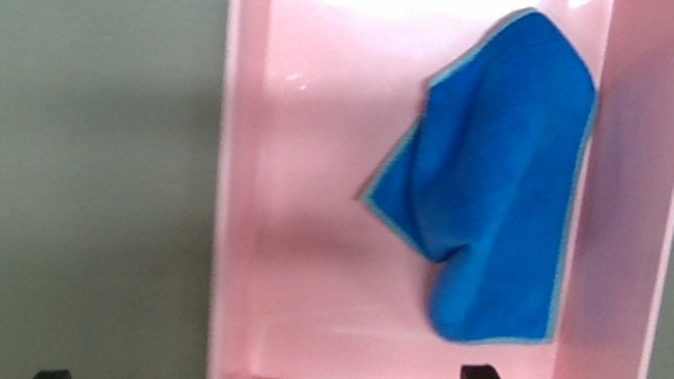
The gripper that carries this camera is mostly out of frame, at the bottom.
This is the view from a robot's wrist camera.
[request] Give the two-axis move, ignoring depth, that centers the gripper on the cloth at (x=496, y=177). In millimetres, please. Return JSON. Positive means right and down.
[reply] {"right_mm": 120, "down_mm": -10}
[request] How far are the gripper fingertips from the pink bin at (x=228, y=237)? In millimetres, please. Return JSON.
[reply] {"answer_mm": 211}
[request] Distance from the jaw tips to the cloth at (x=496, y=177) along the approach axis? In millimetres, please. Return JSON.
[reply] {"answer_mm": 222}
